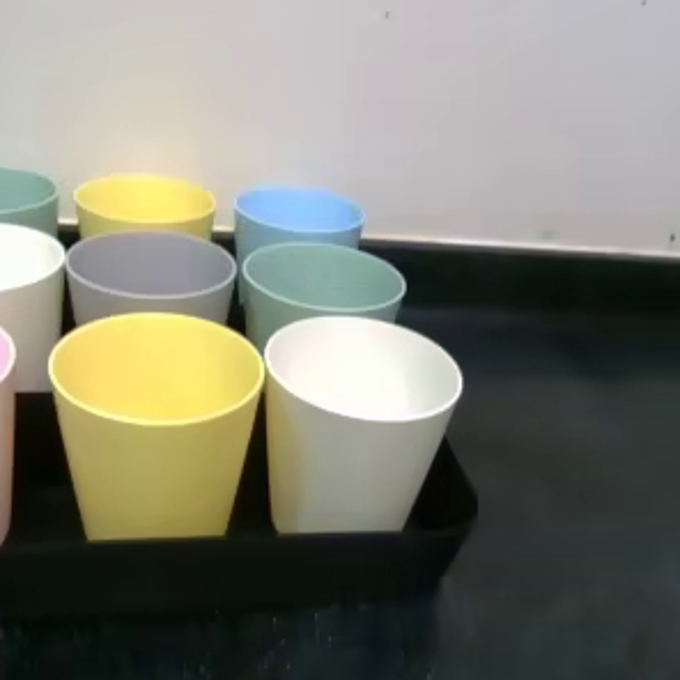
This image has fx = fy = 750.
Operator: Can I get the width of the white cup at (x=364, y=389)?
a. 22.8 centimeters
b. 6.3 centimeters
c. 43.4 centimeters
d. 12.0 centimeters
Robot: b
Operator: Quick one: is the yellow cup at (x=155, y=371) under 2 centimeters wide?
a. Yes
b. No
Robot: b
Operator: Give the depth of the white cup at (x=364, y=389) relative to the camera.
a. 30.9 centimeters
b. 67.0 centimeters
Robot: a
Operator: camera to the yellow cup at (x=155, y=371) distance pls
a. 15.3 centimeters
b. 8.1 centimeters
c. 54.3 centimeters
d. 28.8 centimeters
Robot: d
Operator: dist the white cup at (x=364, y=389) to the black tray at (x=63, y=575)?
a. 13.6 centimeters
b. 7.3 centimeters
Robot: a
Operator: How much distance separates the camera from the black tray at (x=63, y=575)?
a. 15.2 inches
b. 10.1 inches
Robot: b
